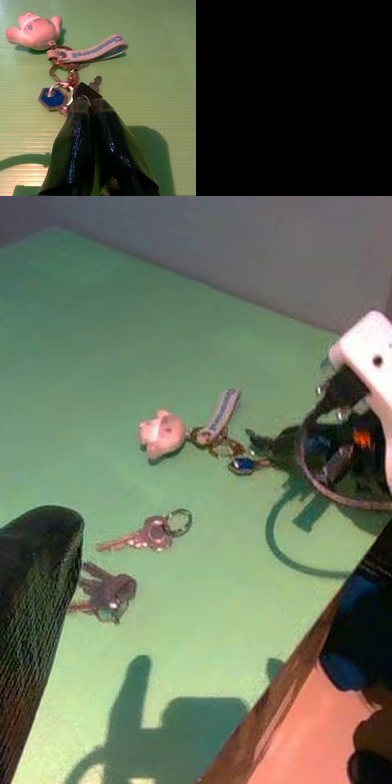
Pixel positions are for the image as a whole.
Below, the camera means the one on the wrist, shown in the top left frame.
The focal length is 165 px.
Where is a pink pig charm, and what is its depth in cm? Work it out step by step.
Location: (34, 32)
Edge pixels: (10, 27), (60, 35)
Apparent size = √((60 - 10)² + (35 - 27)²) = 51 px
Real size ≈ 4.4 cm
Depth = focal length · real size / apparent size = 165 · 4.4 / 51 = 14.2 cm
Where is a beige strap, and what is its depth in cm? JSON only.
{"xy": [93, 48], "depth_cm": 14.8}
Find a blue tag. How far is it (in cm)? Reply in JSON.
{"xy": [51, 98], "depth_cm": 12.5}
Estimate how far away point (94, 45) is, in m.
0.163
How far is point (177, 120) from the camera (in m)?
0.123
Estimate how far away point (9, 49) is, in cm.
15.8
